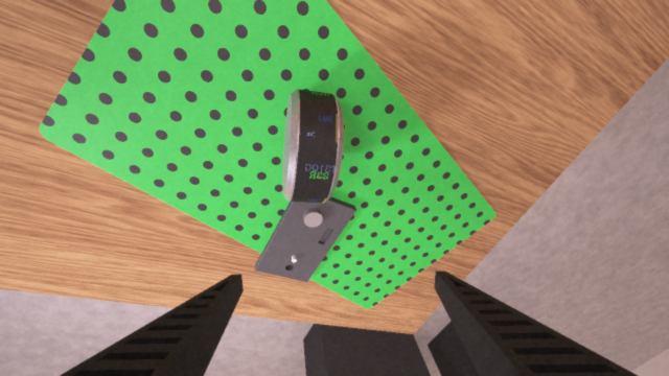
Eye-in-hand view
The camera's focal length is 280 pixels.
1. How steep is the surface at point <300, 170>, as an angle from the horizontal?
3 degrees
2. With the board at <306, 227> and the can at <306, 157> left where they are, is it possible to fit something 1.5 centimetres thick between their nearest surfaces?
Yes
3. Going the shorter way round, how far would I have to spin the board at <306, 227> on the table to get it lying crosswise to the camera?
61 degrees
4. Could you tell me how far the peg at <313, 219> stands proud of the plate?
0.8 centimetres
